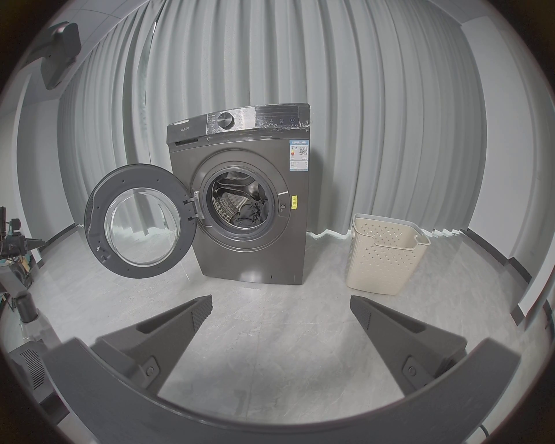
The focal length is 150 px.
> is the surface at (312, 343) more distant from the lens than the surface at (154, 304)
No.
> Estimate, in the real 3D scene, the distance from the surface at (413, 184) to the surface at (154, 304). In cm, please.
About 205.4 cm.
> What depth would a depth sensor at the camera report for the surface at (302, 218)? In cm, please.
About 60.6 cm.
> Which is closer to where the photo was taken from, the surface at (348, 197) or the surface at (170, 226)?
The surface at (170, 226).
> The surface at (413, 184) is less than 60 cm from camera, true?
No.
